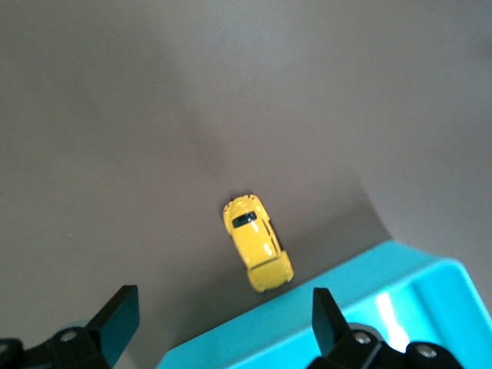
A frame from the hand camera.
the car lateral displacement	2.2 centimetres to the right
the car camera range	30.9 centimetres
